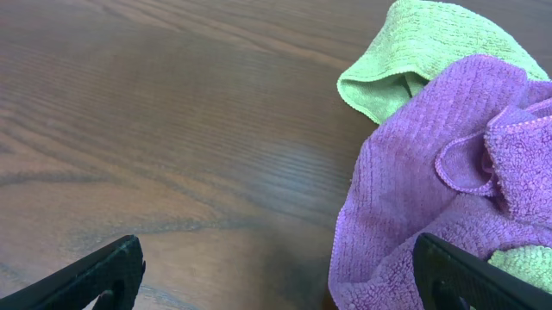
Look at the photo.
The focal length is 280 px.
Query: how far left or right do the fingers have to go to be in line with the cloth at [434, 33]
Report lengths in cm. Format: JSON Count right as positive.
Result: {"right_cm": 12.5}
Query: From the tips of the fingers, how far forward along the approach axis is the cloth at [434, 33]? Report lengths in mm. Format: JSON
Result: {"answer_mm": 167}
